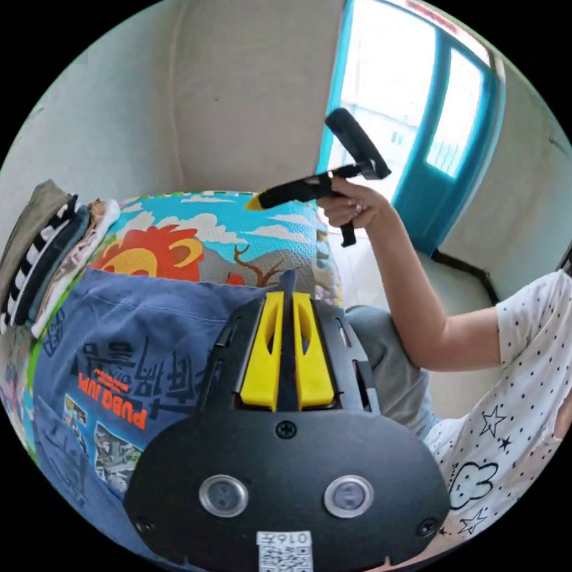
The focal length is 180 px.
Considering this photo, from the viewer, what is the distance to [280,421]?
46mm

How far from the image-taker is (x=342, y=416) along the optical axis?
4.6cm

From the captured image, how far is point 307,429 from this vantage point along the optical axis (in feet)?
0.143

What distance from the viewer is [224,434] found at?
4.1 cm

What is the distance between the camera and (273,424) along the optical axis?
1.79 inches

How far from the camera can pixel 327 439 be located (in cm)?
4.0

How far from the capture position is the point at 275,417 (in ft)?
0.156
